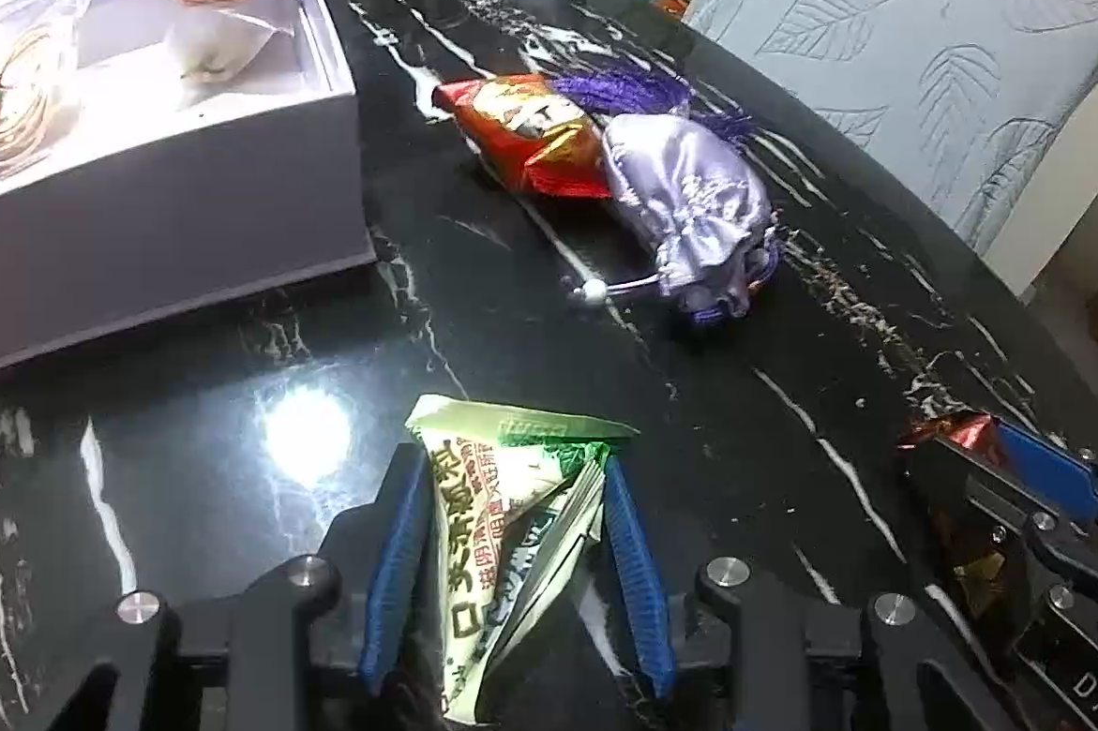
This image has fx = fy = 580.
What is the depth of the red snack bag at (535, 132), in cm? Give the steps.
Physical size ≈ 3.4 cm
Endpoints: (493, 166), (573, 103)
Size in the image = √((573 - 493)² + (166 - 103)²) = 102 px
Distance from the camera = focal length · physical size / size in the image = 580 · 3.4 / 102 = 19.3 cm
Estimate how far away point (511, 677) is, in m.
0.10
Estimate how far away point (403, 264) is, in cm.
17.3
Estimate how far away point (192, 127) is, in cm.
11.6
